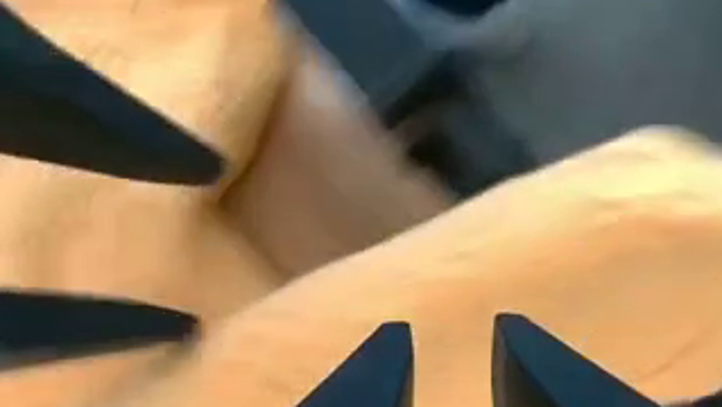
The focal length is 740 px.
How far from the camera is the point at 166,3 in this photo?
0.264m

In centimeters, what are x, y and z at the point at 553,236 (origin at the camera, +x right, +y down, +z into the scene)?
(3.6, 0.6, 13.7)

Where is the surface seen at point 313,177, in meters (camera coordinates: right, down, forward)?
(-0.016, -0.008, 0.246)

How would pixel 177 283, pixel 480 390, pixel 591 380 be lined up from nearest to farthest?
pixel 591 380 → pixel 480 390 → pixel 177 283

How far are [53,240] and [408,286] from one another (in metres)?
0.156

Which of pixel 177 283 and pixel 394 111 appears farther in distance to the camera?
pixel 177 283

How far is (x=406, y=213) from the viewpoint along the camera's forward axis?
0.231 meters

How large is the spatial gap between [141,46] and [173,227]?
6.5 centimetres

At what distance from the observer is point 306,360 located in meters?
0.156

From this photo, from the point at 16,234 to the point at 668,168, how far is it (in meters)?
0.214

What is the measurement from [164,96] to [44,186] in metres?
0.052

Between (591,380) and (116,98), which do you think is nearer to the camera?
(591,380)

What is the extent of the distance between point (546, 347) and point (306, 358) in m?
0.076

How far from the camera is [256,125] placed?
256 millimetres

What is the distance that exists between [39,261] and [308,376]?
0.458ft

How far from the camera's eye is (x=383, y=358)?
87mm

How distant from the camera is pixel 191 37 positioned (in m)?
0.261

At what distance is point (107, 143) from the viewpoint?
162 mm

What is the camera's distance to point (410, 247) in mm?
154

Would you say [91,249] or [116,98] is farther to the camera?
[91,249]

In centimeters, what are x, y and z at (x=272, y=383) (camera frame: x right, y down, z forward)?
(-1.9, 3.9, 15.7)

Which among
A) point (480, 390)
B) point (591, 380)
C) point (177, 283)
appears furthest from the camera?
point (177, 283)

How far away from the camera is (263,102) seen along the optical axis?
0.843 ft
